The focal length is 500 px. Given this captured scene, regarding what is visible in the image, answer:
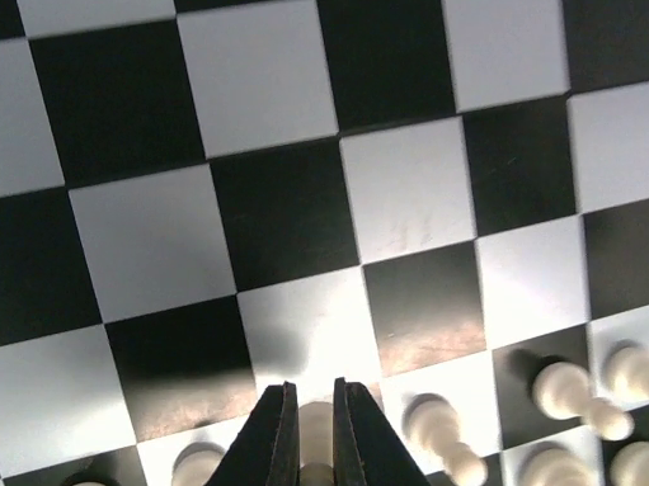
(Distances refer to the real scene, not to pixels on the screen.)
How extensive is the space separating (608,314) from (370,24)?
0.345ft

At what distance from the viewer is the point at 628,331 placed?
14.7cm

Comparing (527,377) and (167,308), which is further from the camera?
(527,377)

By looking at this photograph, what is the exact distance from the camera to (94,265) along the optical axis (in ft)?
0.37

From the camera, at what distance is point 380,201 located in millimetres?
124

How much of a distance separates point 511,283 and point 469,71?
57 millimetres

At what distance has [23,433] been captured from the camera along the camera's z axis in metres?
0.12

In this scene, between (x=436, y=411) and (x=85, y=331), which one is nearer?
(x=85, y=331)

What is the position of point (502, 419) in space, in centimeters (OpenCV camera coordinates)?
(5.0, 5.0, 14.2)

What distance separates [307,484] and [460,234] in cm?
7.3

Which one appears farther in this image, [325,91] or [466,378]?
[466,378]

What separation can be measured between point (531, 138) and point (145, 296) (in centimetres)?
10.5

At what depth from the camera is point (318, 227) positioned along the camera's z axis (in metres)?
0.12

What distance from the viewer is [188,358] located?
0.396 feet

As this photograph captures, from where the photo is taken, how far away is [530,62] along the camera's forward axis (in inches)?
5.00

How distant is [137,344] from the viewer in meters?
0.12

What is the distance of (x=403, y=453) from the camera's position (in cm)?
6.6

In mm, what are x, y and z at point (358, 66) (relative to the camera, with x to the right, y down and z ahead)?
(8, -42, 118)

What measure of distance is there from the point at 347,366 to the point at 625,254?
8.6 centimetres

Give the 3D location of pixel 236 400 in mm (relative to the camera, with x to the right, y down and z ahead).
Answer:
(-22, 39, 125)

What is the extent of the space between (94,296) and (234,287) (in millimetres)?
32
